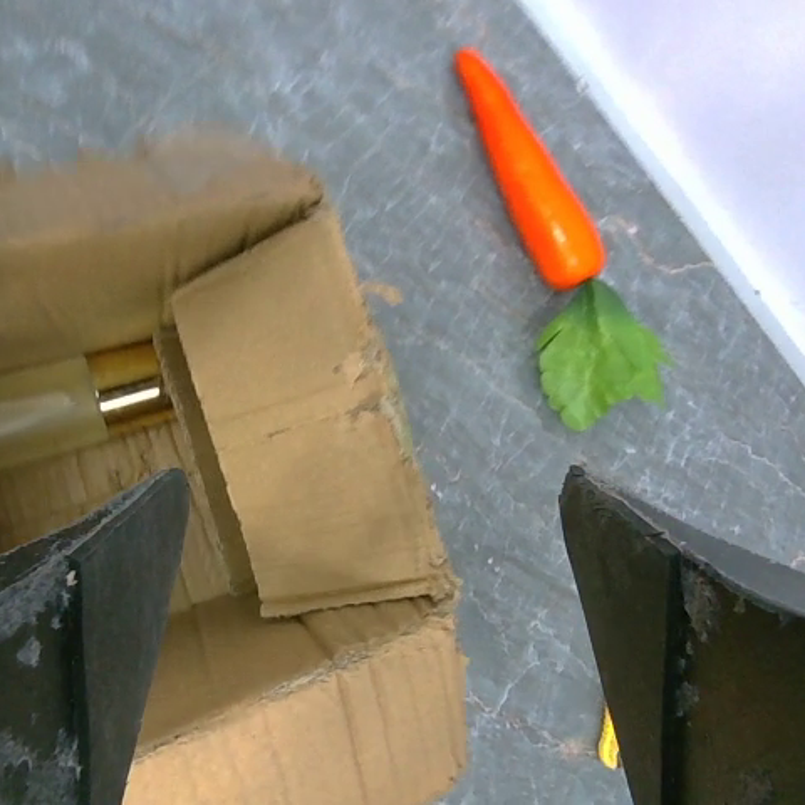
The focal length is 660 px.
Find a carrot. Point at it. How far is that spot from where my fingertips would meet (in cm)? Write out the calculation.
Where the fingertips would meet: at (372, 483), depth ≈ 14.9 cm
Carrot: at (559, 233), depth ≈ 41.6 cm
Ahead = object depth - fingertip depth = 41.6 - 14.9 = 26.7 cm
Right of the fingertips ≈ 11.4 cm
Down from the fingertips ≈ -12.6 cm
Straight-line distance = √(ahead² + right² + down²) = √(26.7² + 11.4² + (-12.6)²) = 31.6 cm
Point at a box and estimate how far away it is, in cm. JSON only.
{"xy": [309, 686], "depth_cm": 20.1}
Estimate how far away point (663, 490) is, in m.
0.464
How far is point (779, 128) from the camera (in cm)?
43.1
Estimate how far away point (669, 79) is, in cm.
46.1
